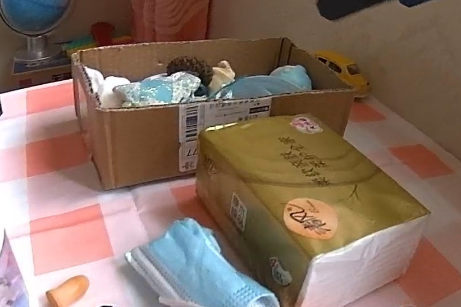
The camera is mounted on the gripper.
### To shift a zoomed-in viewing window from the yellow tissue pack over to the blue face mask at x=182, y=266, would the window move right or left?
left

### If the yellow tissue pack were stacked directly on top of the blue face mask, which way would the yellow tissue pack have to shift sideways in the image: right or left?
left

